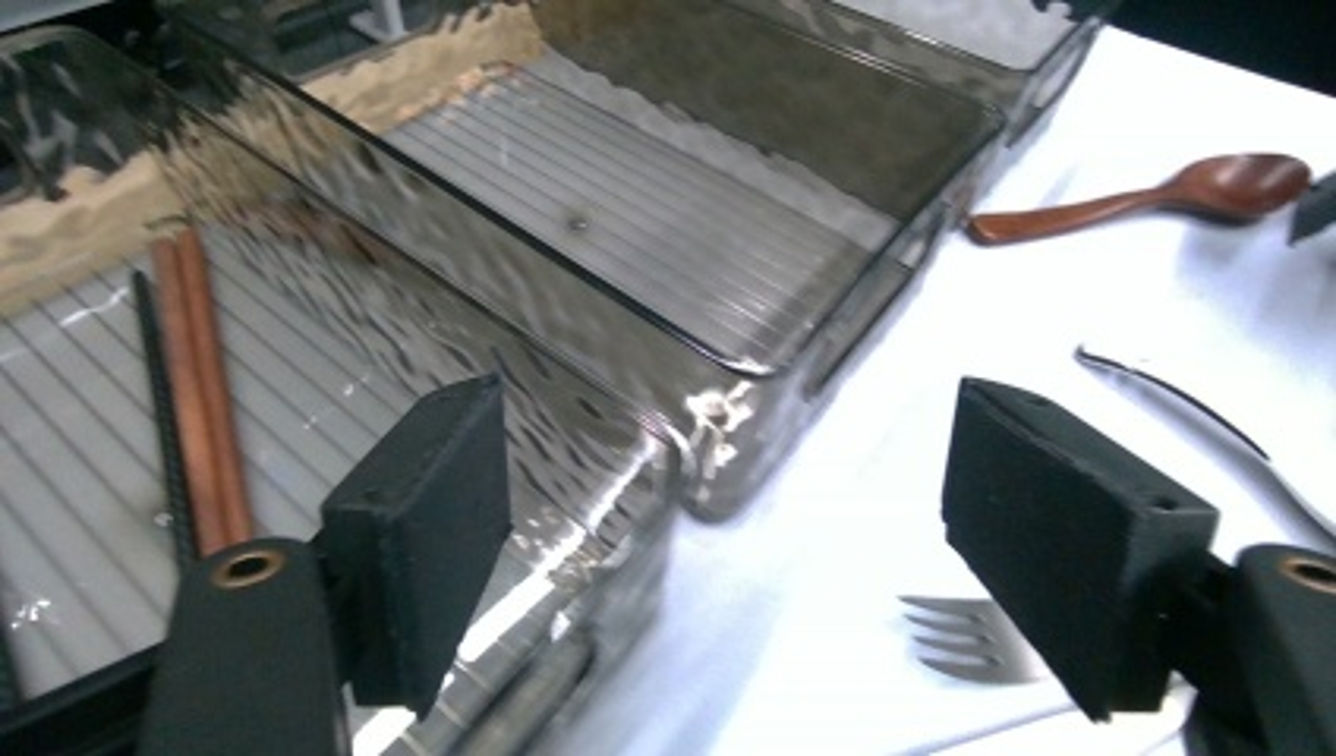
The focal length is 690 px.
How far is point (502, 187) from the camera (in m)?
0.304
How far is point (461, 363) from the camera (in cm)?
18.8
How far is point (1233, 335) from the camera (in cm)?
28.3
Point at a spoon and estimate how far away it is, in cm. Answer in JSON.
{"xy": [1230, 187], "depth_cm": 32.2}
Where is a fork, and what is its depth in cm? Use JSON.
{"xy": [975, 650], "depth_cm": 19.1}
